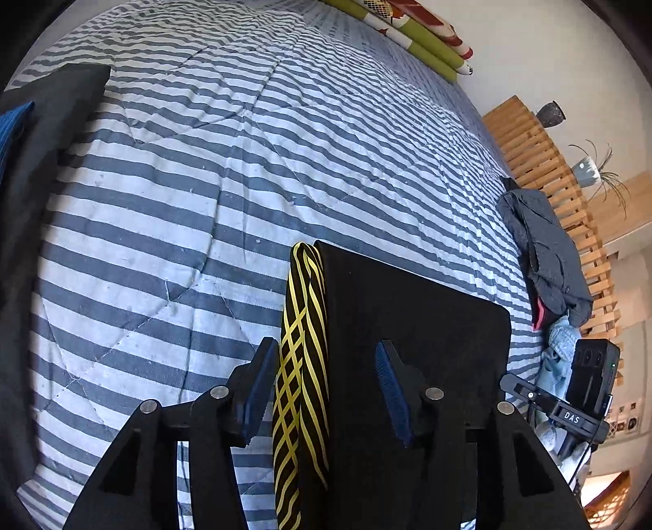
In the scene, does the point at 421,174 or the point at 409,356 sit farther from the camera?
the point at 421,174

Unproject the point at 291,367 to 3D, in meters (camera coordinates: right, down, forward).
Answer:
(-0.019, 0.050, 0.127)

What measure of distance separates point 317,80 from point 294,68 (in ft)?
0.115

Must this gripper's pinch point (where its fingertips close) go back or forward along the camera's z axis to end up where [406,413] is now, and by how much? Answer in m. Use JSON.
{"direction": "back", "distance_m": 0.063}

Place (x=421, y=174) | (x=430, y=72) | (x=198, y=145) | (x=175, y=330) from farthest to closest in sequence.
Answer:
(x=430, y=72), (x=421, y=174), (x=198, y=145), (x=175, y=330)

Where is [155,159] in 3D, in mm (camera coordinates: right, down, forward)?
(-119, -79, 129)

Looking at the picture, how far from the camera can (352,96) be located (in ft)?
0.899

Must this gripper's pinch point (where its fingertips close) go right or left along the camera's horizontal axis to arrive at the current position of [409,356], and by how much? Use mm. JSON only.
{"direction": "right", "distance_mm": 60}

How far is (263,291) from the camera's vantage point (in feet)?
0.480

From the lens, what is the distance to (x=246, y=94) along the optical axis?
183 mm

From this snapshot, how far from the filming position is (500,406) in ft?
0.195

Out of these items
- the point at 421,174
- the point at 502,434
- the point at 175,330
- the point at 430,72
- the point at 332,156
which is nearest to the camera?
the point at 502,434

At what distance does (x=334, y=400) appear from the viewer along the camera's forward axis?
129 millimetres

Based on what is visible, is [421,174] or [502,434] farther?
[421,174]

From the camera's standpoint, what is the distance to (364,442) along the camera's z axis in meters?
0.130

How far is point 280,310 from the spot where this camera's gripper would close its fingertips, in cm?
3.6

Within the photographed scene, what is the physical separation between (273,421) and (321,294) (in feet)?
0.260

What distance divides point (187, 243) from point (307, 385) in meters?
0.106

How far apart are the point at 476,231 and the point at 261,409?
0.368 m

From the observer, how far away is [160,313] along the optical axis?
0.113 m

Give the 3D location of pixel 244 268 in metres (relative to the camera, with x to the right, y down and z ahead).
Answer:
(-0.050, -0.003, 0.145)

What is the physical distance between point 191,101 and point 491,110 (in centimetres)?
185.6

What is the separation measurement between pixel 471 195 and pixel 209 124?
39.3 centimetres

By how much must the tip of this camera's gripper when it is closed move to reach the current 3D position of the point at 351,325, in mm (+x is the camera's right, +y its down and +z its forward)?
(15, -3, 23)

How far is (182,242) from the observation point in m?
0.129

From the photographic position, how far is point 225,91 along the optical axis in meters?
0.172

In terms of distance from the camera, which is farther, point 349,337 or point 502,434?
point 349,337
